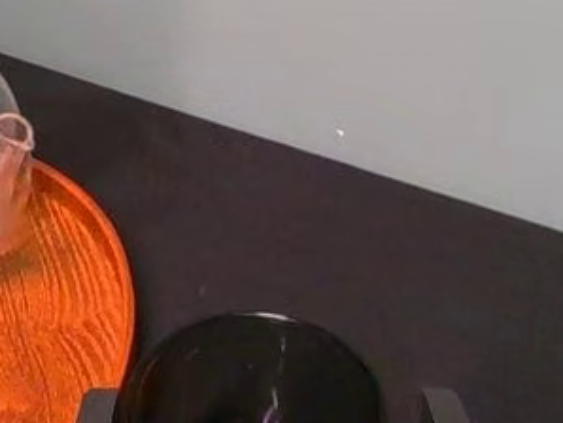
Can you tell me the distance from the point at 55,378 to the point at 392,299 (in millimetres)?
142

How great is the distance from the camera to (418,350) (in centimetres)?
29.7

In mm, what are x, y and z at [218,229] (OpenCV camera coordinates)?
(-31, 9, 362)

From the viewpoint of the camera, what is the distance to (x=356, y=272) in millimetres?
337

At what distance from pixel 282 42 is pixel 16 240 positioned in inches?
7.14

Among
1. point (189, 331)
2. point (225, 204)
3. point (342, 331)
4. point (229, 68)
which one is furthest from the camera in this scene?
point (229, 68)

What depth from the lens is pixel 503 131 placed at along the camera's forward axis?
1.214 feet

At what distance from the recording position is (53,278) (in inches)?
12.44

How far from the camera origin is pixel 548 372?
290 millimetres

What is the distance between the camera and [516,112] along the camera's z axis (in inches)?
14.27

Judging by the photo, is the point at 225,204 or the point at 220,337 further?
the point at 225,204

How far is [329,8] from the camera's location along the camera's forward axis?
0.390m

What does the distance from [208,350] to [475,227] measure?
0.652 ft

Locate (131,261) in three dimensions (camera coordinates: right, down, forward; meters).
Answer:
(-0.069, 0.023, 0.337)

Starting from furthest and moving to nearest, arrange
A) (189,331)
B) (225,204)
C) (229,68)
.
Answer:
(229,68), (225,204), (189,331)

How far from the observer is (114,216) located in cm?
36.8

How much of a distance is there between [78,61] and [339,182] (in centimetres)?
22.2

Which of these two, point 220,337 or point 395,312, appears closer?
point 220,337

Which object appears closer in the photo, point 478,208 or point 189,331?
point 189,331

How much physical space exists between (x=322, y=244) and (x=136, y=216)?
0.093 metres

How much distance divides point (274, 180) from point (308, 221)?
4.3 cm

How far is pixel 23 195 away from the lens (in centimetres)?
30.3

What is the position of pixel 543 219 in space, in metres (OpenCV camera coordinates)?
(0.131, 0.004, 0.380)
